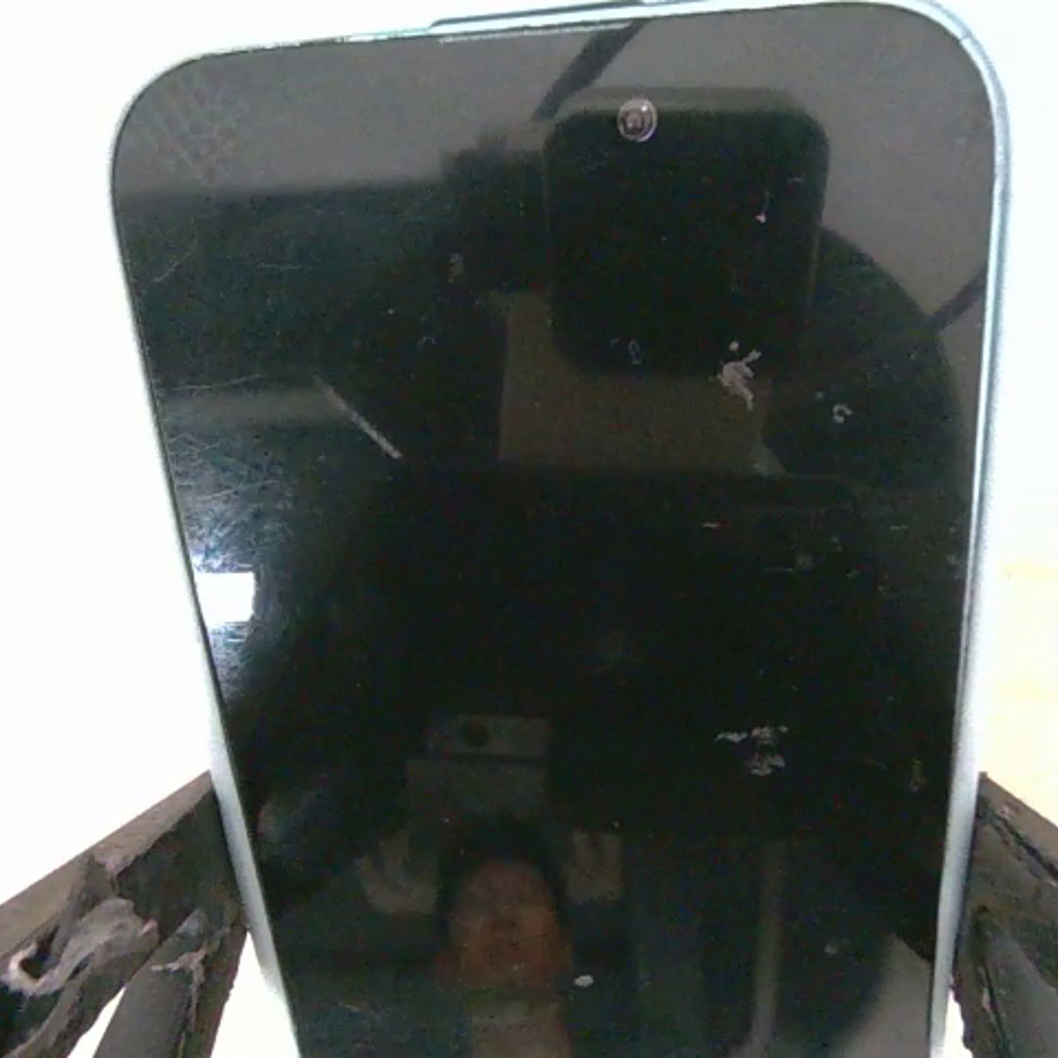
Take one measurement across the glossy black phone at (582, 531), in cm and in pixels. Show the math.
Physical size ~ 7.0 cm
Edge pixels: (181, 531), (973, 531)
Size in the image = 973 - 181 = 792 px
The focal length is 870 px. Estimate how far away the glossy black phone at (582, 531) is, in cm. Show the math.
Distance from the camera = focal length * physical size / size in the image = 870 * 7.0 / 792 = 7.7 cm
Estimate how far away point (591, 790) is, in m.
0.08
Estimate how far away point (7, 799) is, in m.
0.13
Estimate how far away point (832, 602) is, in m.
0.08
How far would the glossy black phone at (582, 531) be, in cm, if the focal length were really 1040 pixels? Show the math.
Distance from the camera = focal length * physical size / size in the image = 1040 * 7.0 / 792 = 9.2 cm
